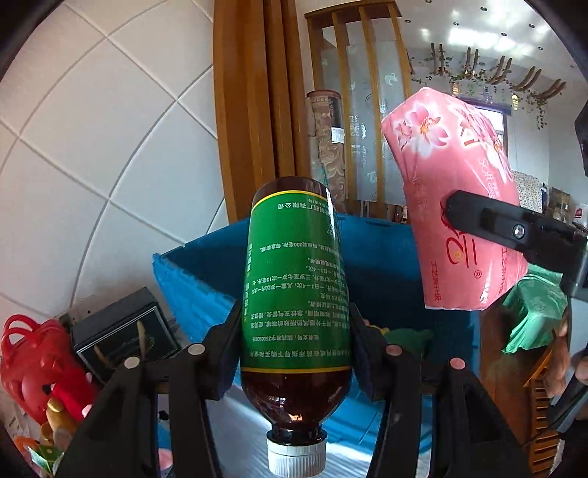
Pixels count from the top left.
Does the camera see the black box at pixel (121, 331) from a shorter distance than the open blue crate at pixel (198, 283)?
No.
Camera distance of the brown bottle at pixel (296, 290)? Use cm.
8.7 cm.
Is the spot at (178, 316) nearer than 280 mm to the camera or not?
No.
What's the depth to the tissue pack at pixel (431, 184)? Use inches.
3.3 in.
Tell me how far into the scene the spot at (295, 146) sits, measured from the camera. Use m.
1.003 m.
